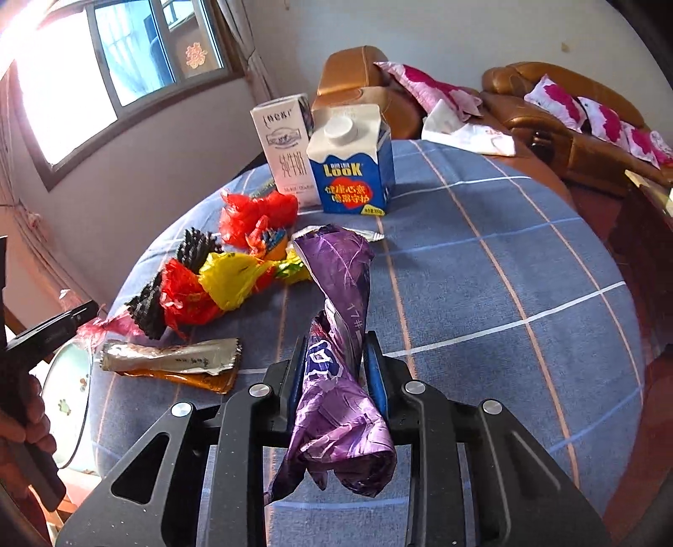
the purple wrapper at (337, 337) vs the blue-and-white gable-top carton at (352, 162) nearer:
the purple wrapper
the spot at (372, 482) vs the spot at (295, 186) nearer:
the spot at (372, 482)
the tall white carton at (288, 147) vs the spot at (289, 314) nearer:
the spot at (289, 314)
the spot at (514, 138) vs the spot at (389, 461) nearer:
the spot at (389, 461)
the spot at (314, 139) vs the spot at (504, 387) nearer:
the spot at (504, 387)
the tall white carton at (288, 147)–the purple wrapper at (337, 337) distance:
8.8 inches
